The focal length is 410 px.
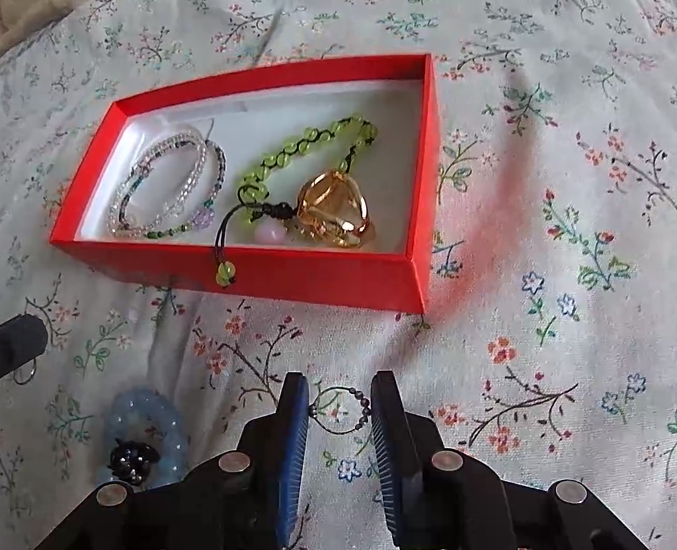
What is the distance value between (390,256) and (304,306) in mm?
70

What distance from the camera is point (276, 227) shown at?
14.8 centimetres

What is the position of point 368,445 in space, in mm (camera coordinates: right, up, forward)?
(12, -66, 149)

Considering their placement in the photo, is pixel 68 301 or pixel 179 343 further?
pixel 68 301

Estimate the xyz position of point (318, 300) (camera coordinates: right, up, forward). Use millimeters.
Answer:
(-8, -11, 170)

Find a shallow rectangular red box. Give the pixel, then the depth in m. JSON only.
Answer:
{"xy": [272, 271], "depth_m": 0.145}

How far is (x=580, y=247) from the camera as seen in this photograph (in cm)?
15.7

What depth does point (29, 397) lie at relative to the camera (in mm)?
201

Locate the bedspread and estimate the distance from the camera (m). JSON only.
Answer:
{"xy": [636, 211], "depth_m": 0.157}

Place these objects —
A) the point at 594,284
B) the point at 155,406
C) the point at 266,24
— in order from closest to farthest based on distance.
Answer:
1. the point at 594,284
2. the point at 155,406
3. the point at 266,24

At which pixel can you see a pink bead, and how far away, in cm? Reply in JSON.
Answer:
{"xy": [269, 233], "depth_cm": 14.7}

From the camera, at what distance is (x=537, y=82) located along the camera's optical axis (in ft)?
0.637

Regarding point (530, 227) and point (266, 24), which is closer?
point (530, 227)

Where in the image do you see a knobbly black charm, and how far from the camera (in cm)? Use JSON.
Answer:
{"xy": [133, 459], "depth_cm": 16.3}

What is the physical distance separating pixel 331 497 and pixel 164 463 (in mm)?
82

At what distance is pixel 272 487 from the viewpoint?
69 mm

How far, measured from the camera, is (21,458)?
18.5cm

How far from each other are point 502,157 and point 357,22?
17.2 centimetres

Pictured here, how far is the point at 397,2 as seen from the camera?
0.899ft

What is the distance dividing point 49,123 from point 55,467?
1.119 feet

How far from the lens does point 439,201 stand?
186mm

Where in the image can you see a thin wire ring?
[362,400]
